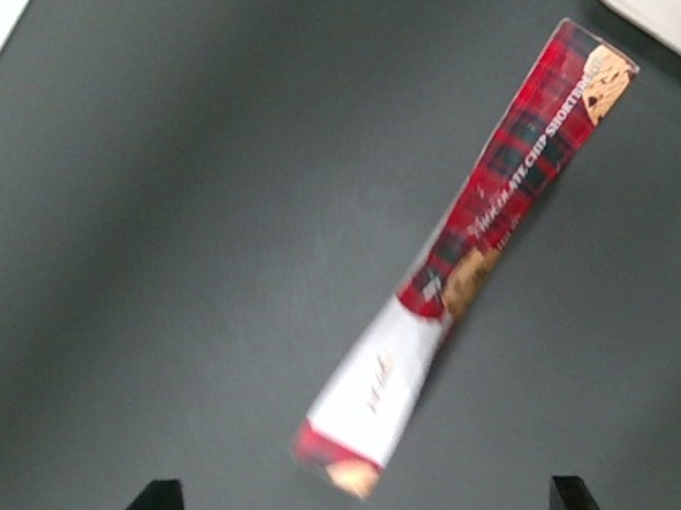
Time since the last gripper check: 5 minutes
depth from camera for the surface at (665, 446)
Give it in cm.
34.8

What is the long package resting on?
The long package is resting on a dark grey surface.

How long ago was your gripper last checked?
My gripper was last checked 5 minutes ago.

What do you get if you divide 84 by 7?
Dividing 84 by 7 gives 12.

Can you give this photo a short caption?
A long red tartan and white package of biscuits on a plain dark grey surface.

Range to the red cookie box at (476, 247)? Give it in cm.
27.3

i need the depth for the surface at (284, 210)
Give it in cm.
37.1

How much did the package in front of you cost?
I can't tell what the package cost just from looking at it.

